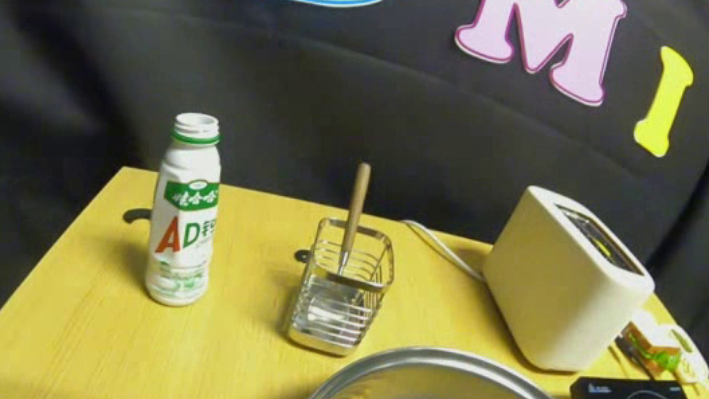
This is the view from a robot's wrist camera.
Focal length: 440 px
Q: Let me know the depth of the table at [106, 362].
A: 27.8 cm
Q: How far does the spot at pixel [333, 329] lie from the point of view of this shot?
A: 37.7 cm
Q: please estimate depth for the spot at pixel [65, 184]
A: 60.7 cm
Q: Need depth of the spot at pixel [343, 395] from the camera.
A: 27.3 cm
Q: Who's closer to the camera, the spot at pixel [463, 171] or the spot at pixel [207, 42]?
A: the spot at pixel [207, 42]
